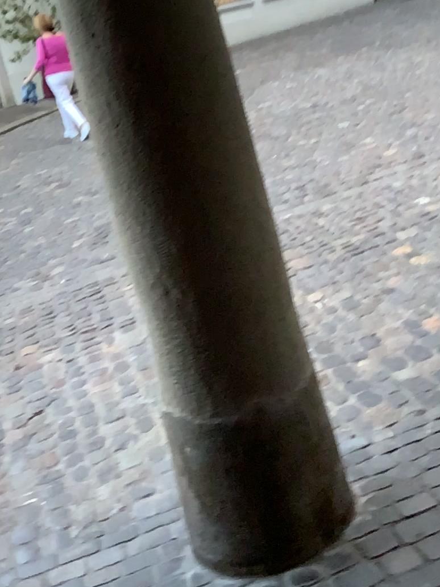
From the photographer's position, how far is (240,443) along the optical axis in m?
2.24

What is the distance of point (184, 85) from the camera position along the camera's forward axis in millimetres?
1980

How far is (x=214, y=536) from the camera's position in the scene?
7.74 ft

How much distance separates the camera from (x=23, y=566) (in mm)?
2687

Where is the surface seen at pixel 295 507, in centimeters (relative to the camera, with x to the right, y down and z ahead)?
(19, 53, 230)

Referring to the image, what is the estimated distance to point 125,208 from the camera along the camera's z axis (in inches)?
83.8

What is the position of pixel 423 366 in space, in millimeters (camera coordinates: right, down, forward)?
(708, 253, 3136)

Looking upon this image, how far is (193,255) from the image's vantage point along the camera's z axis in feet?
6.88

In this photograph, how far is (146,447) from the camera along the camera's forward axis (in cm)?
321

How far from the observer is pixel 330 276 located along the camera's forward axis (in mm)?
4274

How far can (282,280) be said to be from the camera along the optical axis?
2.22 metres

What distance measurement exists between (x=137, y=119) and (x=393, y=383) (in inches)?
58.5

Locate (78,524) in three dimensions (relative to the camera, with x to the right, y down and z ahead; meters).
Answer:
(-0.42, 0.69, 2.83)
